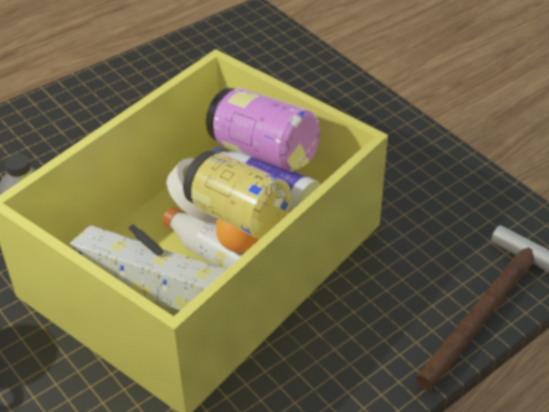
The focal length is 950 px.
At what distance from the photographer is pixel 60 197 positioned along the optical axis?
1.231 m

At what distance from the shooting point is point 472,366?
117.6 centimetres

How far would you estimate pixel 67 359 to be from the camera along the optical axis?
1.199 metres

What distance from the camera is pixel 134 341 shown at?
1103 millimetres

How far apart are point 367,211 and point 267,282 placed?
0.711 feet

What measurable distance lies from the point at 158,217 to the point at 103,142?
163 mm

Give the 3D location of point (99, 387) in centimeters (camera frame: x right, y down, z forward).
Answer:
(-20.9, 21.9, 116.8)

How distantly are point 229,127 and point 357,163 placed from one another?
0.176 m

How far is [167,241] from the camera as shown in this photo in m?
1.331

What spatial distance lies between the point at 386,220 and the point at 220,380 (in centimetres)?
35.4

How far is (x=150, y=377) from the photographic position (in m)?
1.135

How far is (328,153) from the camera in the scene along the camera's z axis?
4.311 feet

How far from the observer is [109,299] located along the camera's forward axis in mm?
1079

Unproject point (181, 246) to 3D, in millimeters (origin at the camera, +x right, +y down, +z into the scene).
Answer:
(-127, 55, 1324)

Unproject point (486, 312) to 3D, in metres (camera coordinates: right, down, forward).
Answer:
(0.273, 0.137, 1.207)

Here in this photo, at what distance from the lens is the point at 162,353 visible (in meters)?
1.071

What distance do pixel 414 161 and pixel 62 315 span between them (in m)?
0.571
